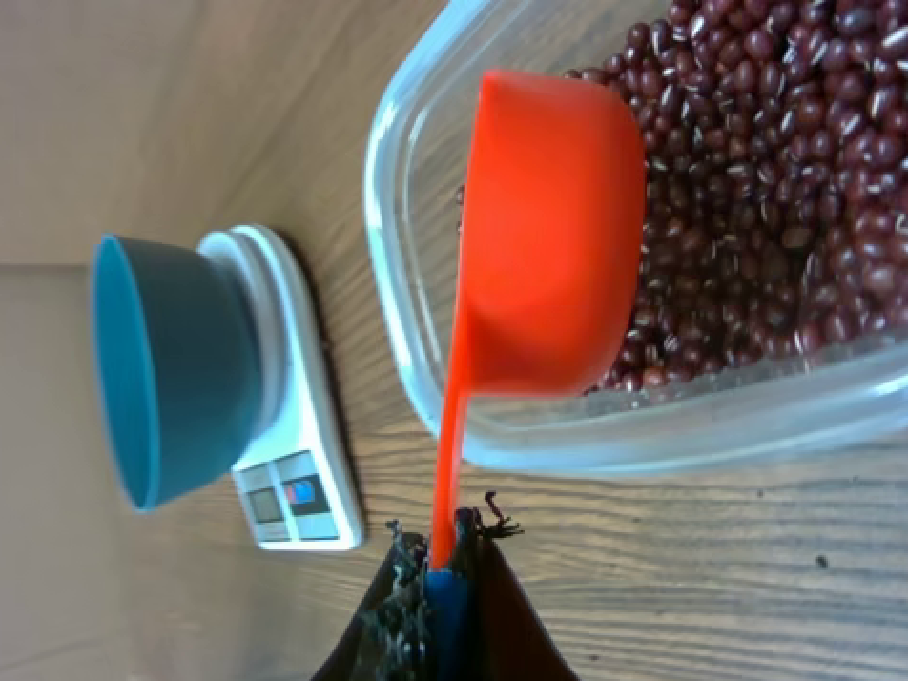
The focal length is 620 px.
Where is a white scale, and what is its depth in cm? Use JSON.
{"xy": [290, 474], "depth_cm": 39.1}
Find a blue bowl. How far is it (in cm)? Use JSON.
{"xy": [172, 323], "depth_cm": 31.4}
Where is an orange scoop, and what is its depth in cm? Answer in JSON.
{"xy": [554, 197], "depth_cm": 9.5}
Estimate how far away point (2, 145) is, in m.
0.655
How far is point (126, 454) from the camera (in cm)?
41.6
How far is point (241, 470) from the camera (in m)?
0.459
